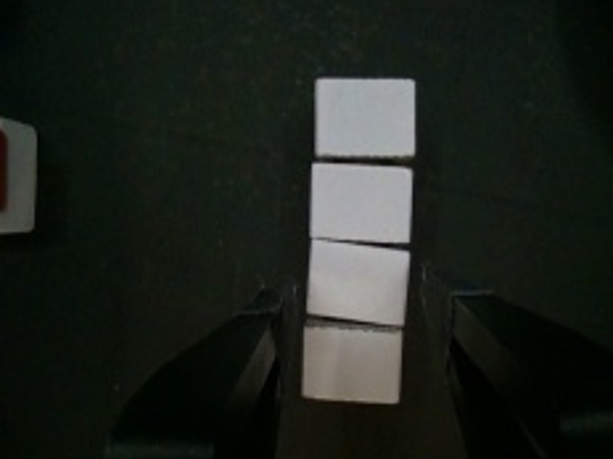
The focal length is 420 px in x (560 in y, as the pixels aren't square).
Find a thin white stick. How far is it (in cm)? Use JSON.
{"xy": [360, 236], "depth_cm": 15.4}
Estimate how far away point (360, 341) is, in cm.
15.7
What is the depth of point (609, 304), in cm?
18.3
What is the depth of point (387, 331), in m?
0.157
